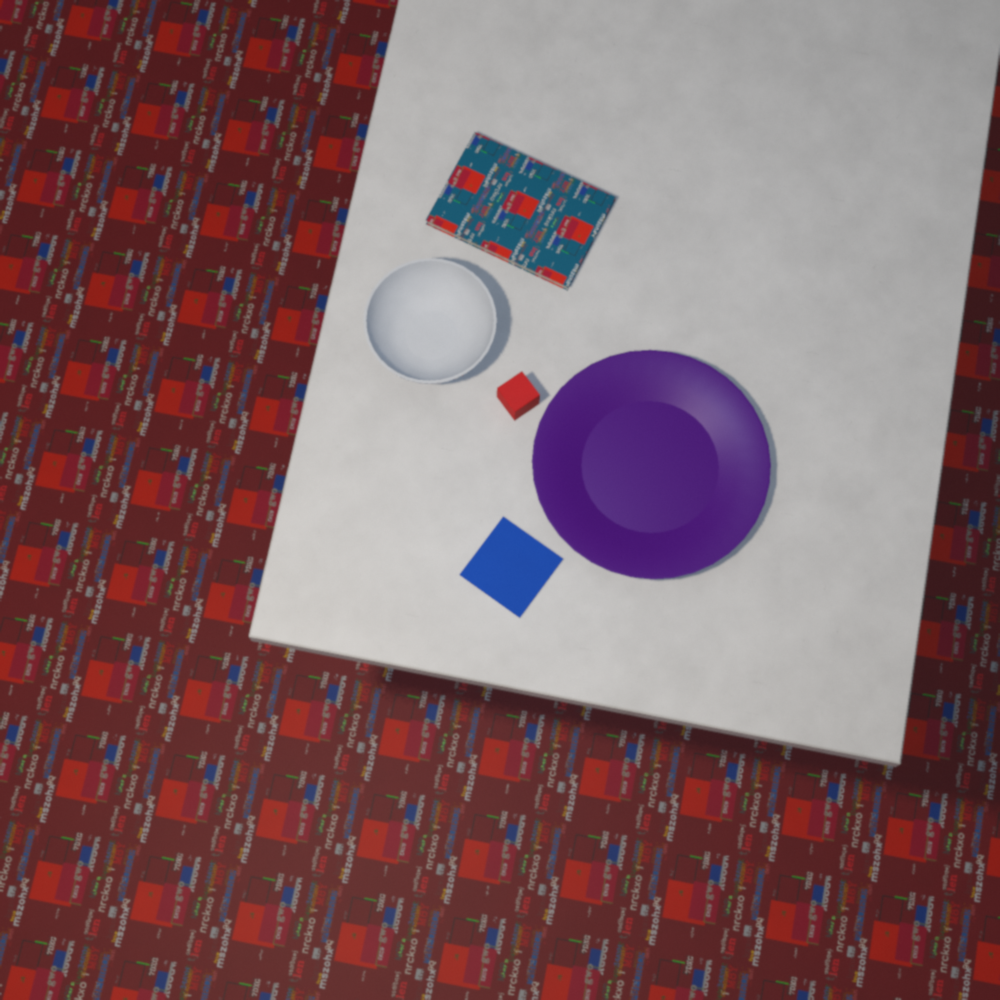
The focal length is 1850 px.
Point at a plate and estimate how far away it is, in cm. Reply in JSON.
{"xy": [651, 464], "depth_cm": 210.3}
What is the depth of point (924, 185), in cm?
219.9
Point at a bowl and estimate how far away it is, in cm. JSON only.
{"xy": [430, 321], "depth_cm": 214.7}
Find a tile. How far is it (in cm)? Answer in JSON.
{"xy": [511, 567], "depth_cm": 207.3}
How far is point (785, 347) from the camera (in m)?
2.15
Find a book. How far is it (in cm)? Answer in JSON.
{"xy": [520, 210], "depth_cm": 217.5}
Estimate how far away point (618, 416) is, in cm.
211.8
